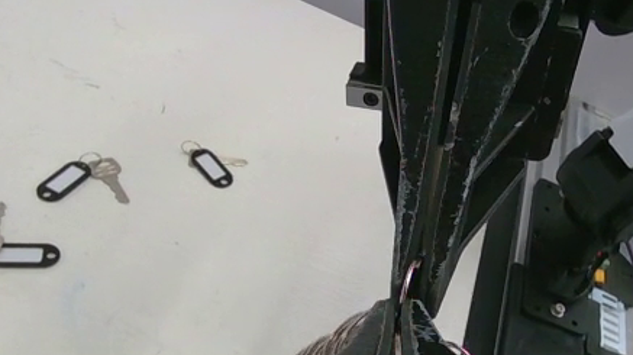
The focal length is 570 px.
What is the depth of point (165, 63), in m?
0.593
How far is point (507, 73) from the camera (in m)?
0.150
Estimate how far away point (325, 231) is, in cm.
53.3
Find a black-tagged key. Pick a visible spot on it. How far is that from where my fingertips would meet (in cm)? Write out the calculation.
Where the fingertips would meet: pixel (397, 312), depth: about 14.9 cm
Black-tagged key: pixel (73, 173), depth: about 47.6 cm
Forward = object depth - fingertip depth = 47.6 - 14.9 = 32.7 cm
Right of the fingertips: about -27.8 cm
Down from the fingertips: about -7.9 cm
Distance = sqrt(forward^2 + right^2 + down^2) = sqrt(32.7^2 + (-27.8)^2 + (-7.9)^2) = 43.6 cm
